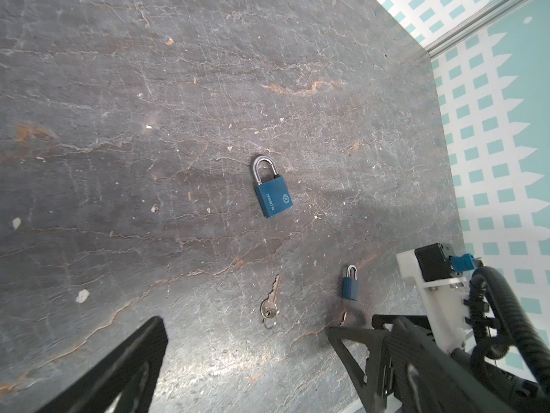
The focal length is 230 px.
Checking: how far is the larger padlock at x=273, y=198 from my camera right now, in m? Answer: 0.252 m.
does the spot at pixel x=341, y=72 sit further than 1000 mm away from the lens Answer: no
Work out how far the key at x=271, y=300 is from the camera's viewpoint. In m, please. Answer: 0.247 m from the camera.
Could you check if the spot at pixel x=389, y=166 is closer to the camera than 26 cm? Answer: no
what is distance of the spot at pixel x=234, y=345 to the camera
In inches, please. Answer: Roughly 8.6 in.
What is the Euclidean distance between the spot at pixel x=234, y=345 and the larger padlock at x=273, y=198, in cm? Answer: Best guess: 13.9 cm.
